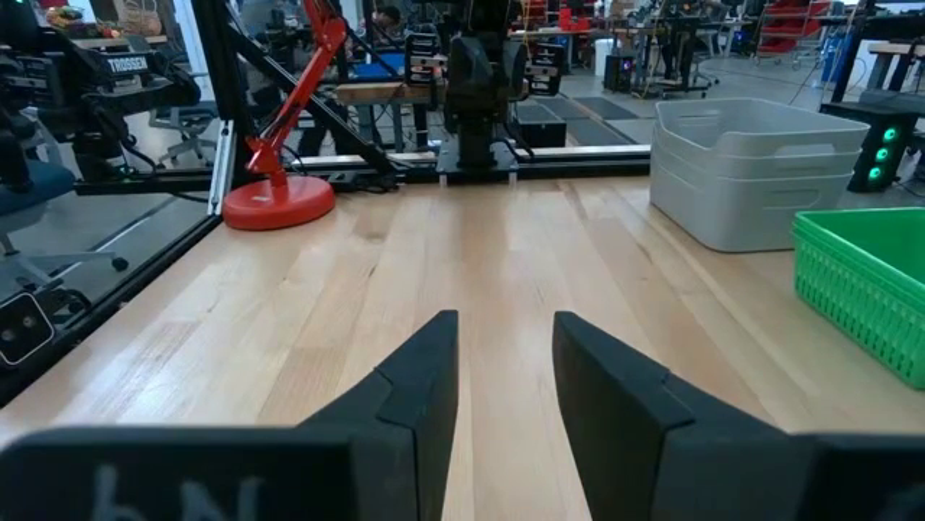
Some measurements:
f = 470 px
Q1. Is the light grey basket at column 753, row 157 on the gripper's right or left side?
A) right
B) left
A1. A

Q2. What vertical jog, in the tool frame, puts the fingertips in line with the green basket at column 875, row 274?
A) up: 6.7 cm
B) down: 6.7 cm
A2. B

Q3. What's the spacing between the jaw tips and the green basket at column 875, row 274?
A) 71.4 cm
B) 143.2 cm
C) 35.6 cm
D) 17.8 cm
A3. C

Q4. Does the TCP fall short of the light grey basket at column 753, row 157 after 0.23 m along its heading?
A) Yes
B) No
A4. A

